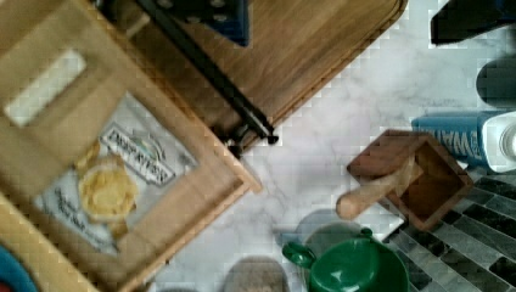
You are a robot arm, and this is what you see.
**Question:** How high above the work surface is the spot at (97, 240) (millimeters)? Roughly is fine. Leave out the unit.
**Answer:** 76

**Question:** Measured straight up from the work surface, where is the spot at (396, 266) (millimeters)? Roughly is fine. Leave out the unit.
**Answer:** 151

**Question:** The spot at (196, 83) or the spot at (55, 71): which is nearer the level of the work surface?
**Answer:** spot at (196, 83)

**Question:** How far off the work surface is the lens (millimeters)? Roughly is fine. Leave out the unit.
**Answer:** 539

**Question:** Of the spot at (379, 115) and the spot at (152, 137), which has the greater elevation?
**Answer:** spot at (152, 137)

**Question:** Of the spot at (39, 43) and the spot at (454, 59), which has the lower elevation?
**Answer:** spot at (454, 59)

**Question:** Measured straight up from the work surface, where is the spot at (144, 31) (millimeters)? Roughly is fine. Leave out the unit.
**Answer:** 17

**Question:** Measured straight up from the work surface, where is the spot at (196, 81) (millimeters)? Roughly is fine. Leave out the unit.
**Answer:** 16

